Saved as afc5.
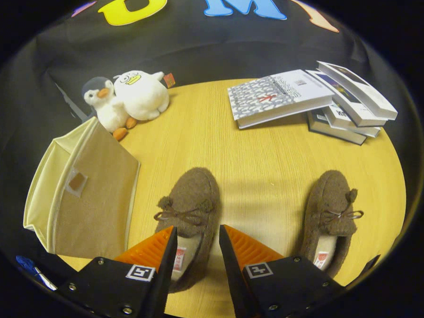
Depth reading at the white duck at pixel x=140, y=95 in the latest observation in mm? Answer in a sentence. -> The distance between the lens and the white duck at pixel x=140, y=95 in the latest observation is 370 millimeters.
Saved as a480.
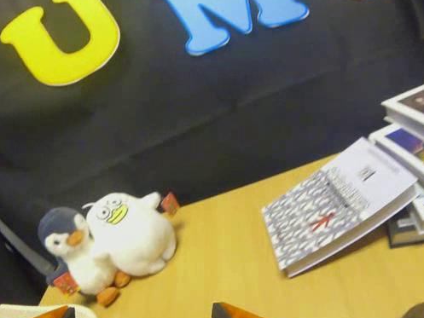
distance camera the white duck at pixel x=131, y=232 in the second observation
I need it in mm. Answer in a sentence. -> Along the camera's viewing axis, the white duck at pixel x=131, y=232 in the second observation is 489 millimeters out.
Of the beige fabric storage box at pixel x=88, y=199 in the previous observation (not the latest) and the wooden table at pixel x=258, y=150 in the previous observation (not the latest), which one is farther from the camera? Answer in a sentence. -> Of the wooden table at pixel x=258, y=150 in the previous observation (not the latest) and the beige fabric storage box at pixel x=88, y=199 in the previous observation (not the latest), the one sitting further away is the wooden table.
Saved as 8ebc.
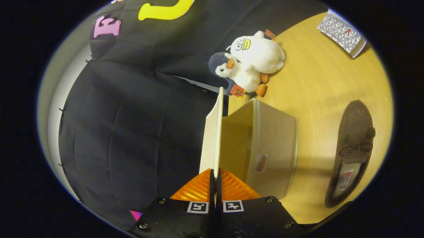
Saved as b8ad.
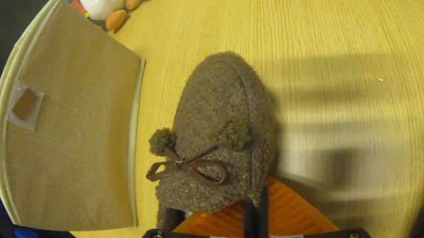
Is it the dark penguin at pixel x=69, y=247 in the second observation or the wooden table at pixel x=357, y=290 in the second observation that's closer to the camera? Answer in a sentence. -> Checking the dark penguin at pixel x=69, y=247 in the second observation against the wooden table at pixel x=357, y=290 in the second observation, the one with less depth is the wooden table.
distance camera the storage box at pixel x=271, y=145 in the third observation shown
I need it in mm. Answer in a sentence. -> The picture puts the storage box at pixel x=271, y=145 in the third observation shown at a depth of 201 millimeters.
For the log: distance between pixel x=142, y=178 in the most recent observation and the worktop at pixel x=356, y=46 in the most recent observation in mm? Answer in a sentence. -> Measured in 3D, the distance from pixel x=142, y=178 in the most recent observation to the worktop at pixel x=356, y=46 in the most recent observation is 303 millimeters.
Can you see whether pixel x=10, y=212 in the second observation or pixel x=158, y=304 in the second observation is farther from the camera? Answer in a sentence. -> Looking at pixel x=10, y=212 in the second observation and pixel x=158, y=304 in the second observation, the one further back is pixel x=10, y=212 in the second observation.
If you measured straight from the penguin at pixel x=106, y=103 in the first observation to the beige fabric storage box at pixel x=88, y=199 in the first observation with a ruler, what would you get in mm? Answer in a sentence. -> In the real scene, the penguin at pixel x=106, y=103 in the first observation and the beige fabric storage box at pixel x=88, y=199 in the first observation are separated by 331 millimeters, point to point.
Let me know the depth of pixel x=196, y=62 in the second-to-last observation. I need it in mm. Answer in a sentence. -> The distance between the lens and pixel x=196, y=62 in the second-to-last observation is 748 millimeters.
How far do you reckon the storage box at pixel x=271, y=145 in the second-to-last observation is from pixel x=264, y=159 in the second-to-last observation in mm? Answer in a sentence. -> The distance of the storage box at pixel x=271, y=145 in the second-to-last observation from pixel x=264, y=159 in the second-to-last observation is about 35 millimeters.
